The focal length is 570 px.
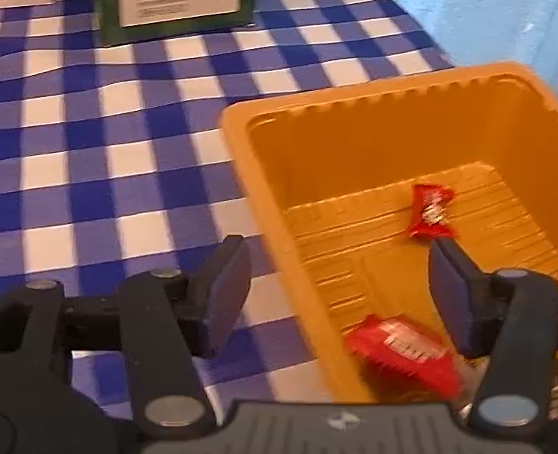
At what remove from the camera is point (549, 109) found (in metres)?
0.325

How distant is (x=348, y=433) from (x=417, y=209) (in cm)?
28.1

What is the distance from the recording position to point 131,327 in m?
0.087

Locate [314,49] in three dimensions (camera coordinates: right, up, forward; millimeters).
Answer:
(27, 139, 432)

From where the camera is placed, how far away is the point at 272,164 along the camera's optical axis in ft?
1.026

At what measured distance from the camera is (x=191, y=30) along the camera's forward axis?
1.394 feet

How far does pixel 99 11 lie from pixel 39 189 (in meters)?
0.150

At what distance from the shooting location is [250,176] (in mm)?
266

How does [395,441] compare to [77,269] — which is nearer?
[395,441]

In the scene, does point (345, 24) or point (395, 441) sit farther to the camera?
point (345, 24)

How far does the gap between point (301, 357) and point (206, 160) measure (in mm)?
138

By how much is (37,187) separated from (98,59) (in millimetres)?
126

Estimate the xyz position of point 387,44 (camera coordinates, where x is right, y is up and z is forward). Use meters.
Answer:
(0.088, 0.149, 0.445)

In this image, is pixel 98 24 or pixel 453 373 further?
pixel 98 24

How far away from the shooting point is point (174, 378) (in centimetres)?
7.4

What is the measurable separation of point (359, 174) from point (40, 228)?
19.2 centimetres

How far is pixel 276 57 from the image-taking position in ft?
1.384

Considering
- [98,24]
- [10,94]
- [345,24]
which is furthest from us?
[345,24]

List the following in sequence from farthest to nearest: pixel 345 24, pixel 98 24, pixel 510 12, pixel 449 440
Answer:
pixel 510 12, pixel 345 24, pixel 98 24, pixel 449 440

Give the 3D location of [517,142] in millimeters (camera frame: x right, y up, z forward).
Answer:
(157, 52, 351)

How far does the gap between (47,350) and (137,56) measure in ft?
1.191

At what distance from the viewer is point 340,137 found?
12.56 inches

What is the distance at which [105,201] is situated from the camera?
32.5cm
